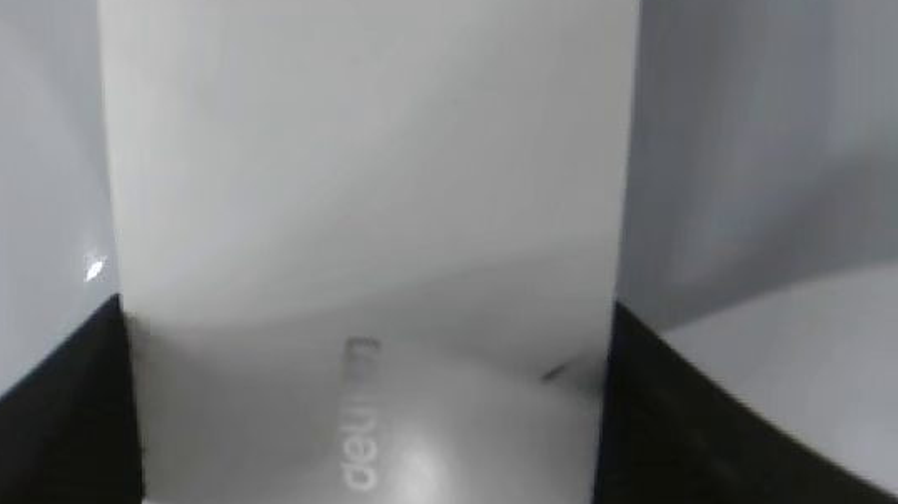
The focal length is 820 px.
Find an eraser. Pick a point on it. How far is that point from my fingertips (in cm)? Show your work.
Where the fingertips would meet: at (359, 343), depth ≈ 12.1 cm
Eraser: at (364, 136), depth ≈ 9.7 cm
Ahead = object depth - fingertip depth = 9.7 - 12.1 = -2.4 cm
Right of the fingertips ≈ 0.1 cm
Down from the fingertips ≈ -3.0 cm
Total distance = √(ahead² + right² + down²) = √((-2.4)² + 0.1² + (-3.0)²) = 3.8 cm
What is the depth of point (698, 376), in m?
0.09
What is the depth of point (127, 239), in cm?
10.3
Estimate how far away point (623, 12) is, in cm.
9.0
